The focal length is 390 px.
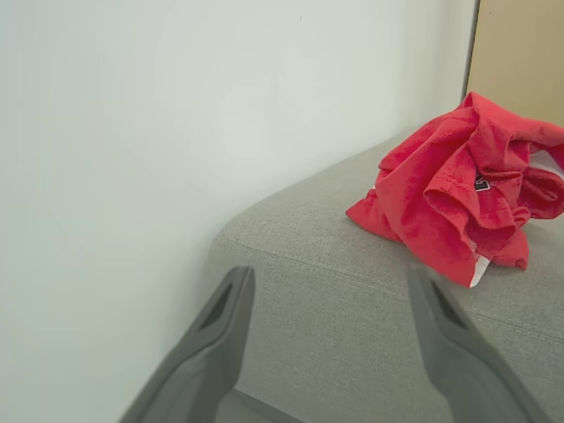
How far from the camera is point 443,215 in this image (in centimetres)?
31.2

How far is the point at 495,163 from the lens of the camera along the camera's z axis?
1.004 ft

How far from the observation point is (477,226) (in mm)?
318

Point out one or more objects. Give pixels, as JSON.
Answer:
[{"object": "beige panel", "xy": [546, 20]}]

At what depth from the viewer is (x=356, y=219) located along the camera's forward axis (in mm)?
411

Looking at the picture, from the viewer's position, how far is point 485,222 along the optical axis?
1.011 feet

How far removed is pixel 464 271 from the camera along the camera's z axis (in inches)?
12.30

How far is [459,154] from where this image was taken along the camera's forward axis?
318mm

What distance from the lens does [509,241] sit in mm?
315
